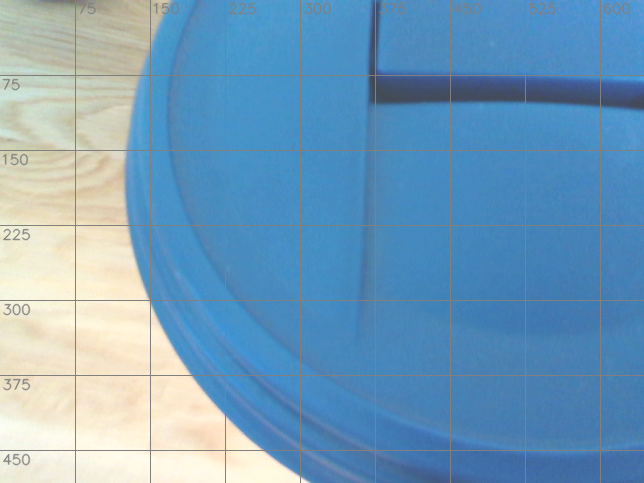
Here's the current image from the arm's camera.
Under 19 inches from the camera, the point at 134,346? Yes.
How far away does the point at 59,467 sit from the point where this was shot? It's about 12.0 inches away.
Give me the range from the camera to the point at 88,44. I'd say 16.6 inches.
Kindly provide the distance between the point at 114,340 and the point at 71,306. Straight line: 1.3 inches.
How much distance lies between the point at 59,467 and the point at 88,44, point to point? About 10.8 inches apart.
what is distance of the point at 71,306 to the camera 13.4 inches from the camera.
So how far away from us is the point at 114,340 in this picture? It's roughly 13.1 inches from the lens.
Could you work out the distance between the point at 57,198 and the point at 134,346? They're about 4.2 inches apart.
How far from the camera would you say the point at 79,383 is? Maybe 12.7 inches.
